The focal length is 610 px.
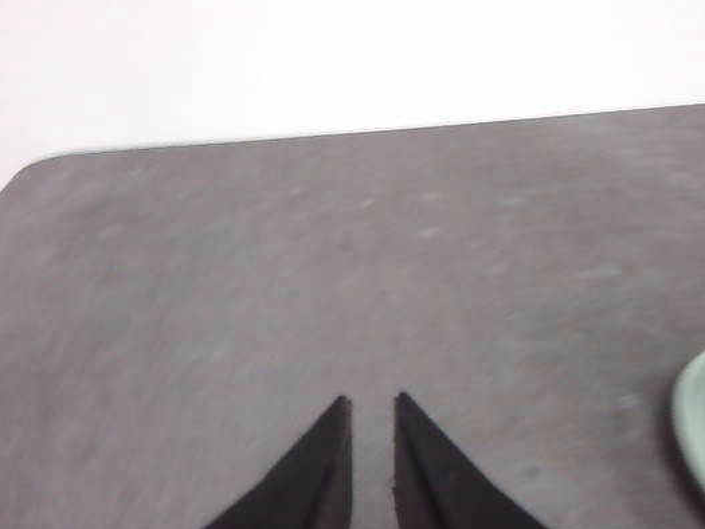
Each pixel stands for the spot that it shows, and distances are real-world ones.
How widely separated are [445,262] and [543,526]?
419 mm

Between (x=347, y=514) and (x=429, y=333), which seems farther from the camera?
(x=429, y=333)

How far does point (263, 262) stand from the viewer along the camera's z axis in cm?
50.4

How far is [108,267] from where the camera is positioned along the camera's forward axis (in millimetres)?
510

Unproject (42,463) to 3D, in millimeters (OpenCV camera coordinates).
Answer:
(-168, 108, 339)

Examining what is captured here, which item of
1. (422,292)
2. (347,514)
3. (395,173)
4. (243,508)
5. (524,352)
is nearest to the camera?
(243,508)

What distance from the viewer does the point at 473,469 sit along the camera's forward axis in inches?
3.56

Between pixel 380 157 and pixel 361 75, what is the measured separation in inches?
4.30

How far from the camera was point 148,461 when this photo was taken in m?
0.335

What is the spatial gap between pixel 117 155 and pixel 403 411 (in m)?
0.691

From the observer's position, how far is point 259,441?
0.342m

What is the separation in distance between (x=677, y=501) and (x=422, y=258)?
0.259 metres

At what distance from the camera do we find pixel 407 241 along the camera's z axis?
522 mm

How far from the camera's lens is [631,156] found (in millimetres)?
651

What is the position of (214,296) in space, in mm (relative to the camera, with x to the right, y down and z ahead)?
(-105, 24, 467)

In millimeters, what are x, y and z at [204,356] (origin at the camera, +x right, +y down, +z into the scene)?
(-97, 61, 407)

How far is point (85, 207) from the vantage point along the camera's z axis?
60.8 centimetres

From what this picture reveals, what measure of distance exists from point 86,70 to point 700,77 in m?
0.736

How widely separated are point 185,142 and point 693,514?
0.635m

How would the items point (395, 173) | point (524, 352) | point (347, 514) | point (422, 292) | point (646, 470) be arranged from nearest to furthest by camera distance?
point (347, 514) < point (646, 470) < point (524, 352) < point (422, 292) < point (395, 173)

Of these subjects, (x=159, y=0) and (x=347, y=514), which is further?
(x=159, y=0)

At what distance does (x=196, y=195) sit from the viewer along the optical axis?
620mm

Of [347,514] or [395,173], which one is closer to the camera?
[347,514]
